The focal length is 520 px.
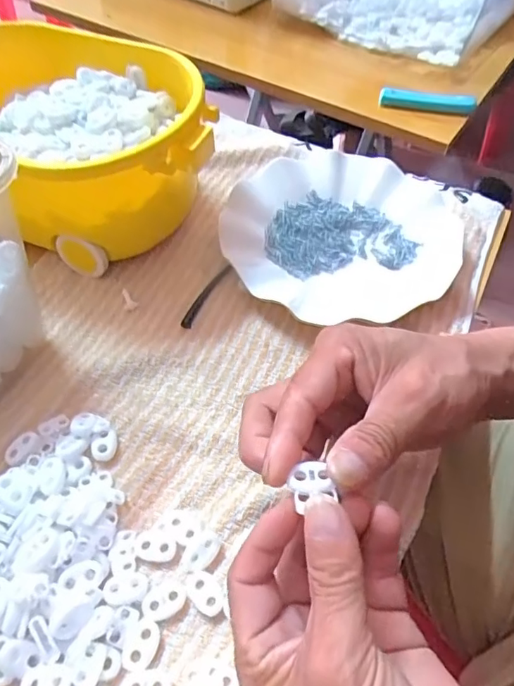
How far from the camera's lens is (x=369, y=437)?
0.233 metres

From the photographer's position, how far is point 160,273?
40.4 cm

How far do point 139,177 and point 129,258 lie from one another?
0.080 metres

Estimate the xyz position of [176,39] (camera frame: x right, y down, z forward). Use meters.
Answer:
(-0.105, -0.394, 0.676)

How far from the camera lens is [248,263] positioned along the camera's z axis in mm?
387

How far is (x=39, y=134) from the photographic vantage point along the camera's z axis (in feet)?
1.249

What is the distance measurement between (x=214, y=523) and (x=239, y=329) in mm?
139

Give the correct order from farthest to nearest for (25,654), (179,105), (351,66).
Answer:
(351,66) > (179,105) > (25,654)

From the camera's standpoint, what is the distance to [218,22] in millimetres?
680

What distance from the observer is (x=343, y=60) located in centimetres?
62.1

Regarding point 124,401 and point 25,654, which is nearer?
point 25,654

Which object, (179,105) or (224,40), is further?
(224,40)

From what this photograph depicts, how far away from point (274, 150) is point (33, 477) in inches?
13.85

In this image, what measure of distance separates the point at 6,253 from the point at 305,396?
189mm

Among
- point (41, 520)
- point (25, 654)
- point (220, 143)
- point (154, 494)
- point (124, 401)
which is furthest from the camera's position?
point (220, 143)

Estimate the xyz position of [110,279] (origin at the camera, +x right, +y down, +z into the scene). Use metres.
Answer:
(-0.111, -0.048, 0.394)

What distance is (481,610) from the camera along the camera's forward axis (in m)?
0.371

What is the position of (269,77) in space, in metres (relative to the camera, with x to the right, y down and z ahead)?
(0.014, -0.302, 0.592)

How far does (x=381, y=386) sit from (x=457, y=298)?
0.569 feet

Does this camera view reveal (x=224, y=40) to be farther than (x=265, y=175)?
Yes

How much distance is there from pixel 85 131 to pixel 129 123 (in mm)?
32

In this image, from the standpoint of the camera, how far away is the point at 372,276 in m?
0.404

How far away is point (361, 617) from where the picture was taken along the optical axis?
0.192m
